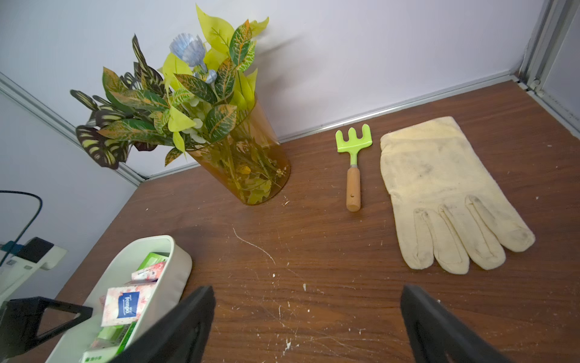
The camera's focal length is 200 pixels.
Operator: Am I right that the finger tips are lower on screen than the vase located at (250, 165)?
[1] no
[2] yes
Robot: [2] yes
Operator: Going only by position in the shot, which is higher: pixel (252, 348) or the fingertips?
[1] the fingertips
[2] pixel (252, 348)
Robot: [1] the fingertips
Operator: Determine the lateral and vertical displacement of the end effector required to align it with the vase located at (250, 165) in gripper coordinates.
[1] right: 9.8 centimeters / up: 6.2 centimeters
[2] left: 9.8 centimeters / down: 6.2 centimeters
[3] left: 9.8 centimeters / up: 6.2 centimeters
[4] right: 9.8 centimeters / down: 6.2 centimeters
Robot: [2] left: 9.8 centimeters / down: 6.2 centimeters
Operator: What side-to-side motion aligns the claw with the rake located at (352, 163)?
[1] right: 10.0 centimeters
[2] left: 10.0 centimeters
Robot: [1] right: 10.0 centimeters
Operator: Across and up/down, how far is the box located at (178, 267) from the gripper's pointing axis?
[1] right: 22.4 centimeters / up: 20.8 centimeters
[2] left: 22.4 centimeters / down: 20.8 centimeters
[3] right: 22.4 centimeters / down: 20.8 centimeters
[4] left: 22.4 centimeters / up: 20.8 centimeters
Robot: [2] left: 22.4 centimeters / down: 20.8 centimeters
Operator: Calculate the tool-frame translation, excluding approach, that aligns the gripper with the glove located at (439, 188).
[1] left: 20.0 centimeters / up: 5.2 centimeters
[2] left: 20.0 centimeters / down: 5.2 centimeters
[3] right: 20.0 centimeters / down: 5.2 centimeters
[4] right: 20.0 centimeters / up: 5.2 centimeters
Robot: [3] right: 20.0 centimeters / down: 5.2 centimeters
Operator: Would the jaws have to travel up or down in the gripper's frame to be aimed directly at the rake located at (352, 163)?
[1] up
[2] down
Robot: [2] down
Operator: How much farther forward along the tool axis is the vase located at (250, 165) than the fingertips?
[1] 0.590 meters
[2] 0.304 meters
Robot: [2] 0.304 meters
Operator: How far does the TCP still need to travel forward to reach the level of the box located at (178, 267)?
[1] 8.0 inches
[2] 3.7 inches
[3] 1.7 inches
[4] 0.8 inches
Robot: [1] 8.0 inches
